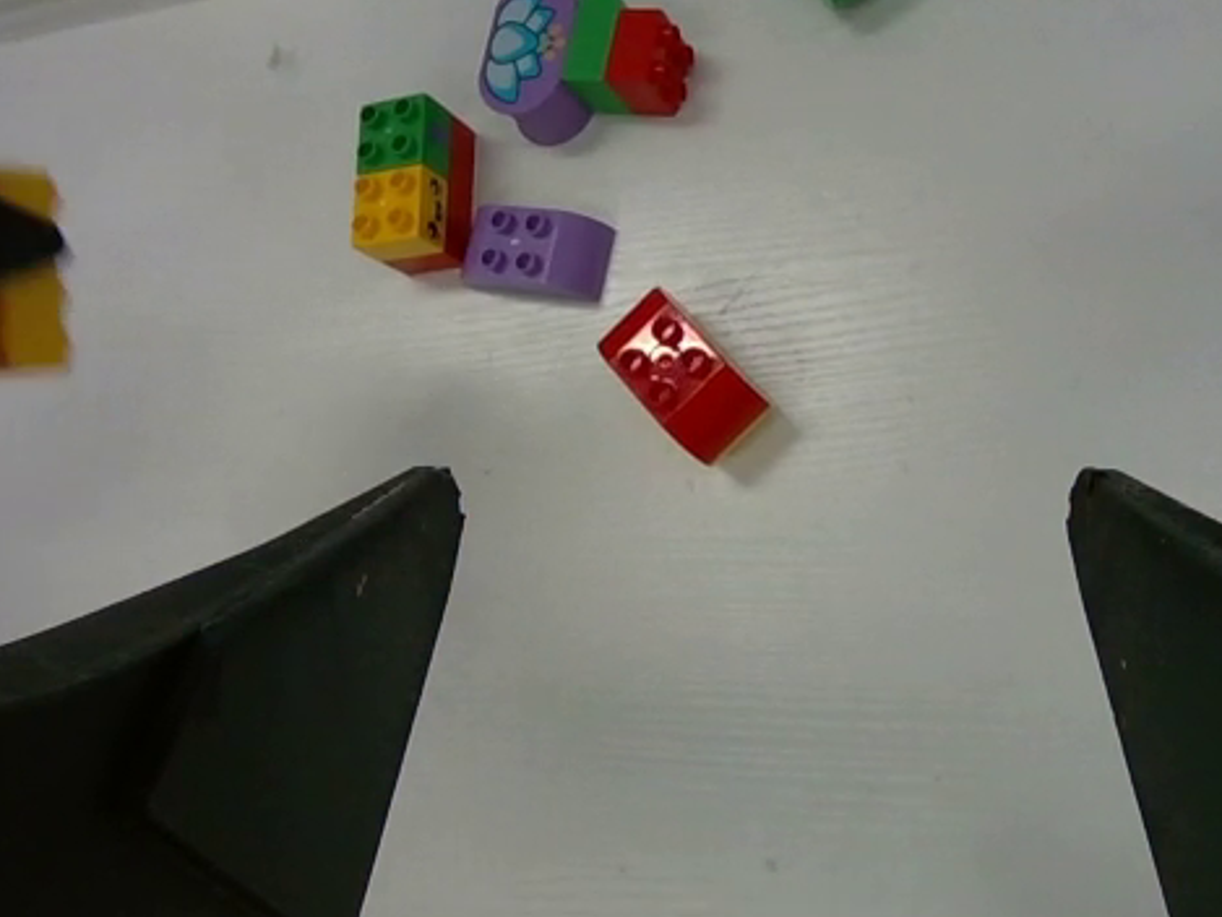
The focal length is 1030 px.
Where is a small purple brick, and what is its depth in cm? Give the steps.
Position in the image: (525, 248)
Edges: (470, 244), (607, 258)
Apparent size = √((607 − 470)² + (258 − 244)²) = 138 px
Actual size ≈ 5.7 cm
Depth = focal length × actual size / apparent size = 1030 × 5.7 / 138 = 42.5 cm
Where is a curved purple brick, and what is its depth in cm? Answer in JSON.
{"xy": [519, 79], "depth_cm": 41.1}
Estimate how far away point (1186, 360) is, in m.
0.342
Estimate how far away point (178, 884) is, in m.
0.081
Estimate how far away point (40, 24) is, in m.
0.548
